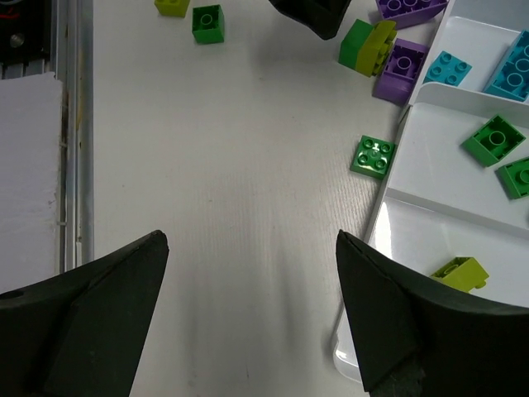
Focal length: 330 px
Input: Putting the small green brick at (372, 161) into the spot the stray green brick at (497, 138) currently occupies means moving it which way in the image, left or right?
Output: right
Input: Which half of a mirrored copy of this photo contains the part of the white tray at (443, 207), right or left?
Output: left
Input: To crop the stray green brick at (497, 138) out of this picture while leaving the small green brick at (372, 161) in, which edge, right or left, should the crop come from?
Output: right
